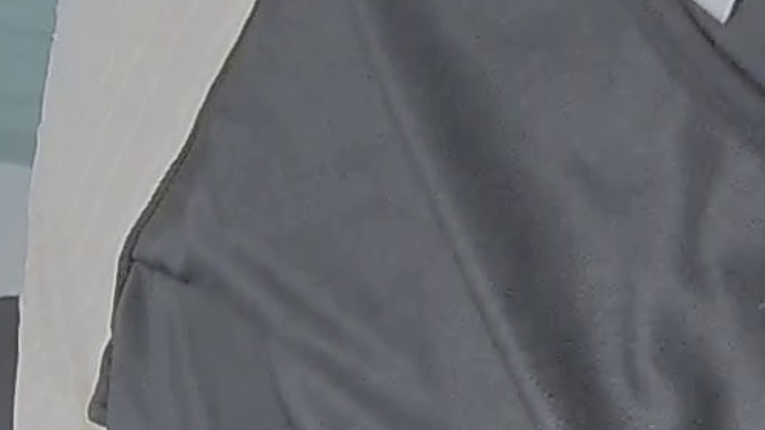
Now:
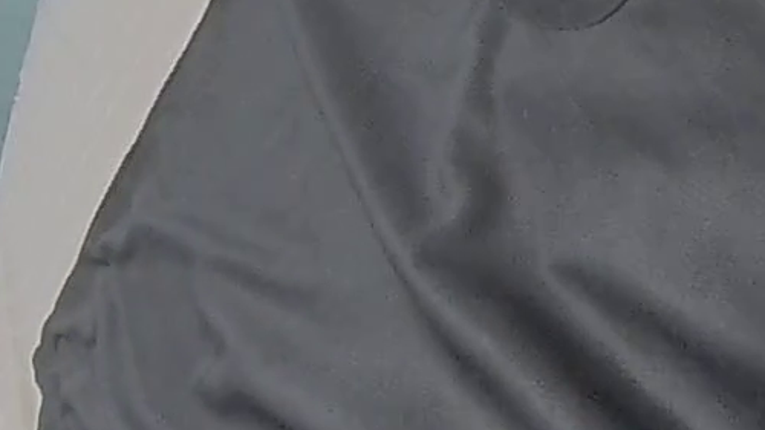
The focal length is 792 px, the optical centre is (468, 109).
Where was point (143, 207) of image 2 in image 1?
[199, 226]
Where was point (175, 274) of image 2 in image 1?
[247, 334]
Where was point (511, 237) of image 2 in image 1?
out of view
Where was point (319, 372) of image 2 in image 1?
out of view
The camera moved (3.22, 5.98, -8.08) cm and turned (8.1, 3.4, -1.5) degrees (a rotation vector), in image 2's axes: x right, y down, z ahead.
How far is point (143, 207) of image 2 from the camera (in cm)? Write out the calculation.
In image 1: (199, 226)
Lens distortion: too large to triangulate
Depth by eye ≈ 46.8 cm
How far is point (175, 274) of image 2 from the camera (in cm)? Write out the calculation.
In image 1: (247, 334)
Lens distortion: too large to triangulate
Depth by eye ≈ 40.4 cm
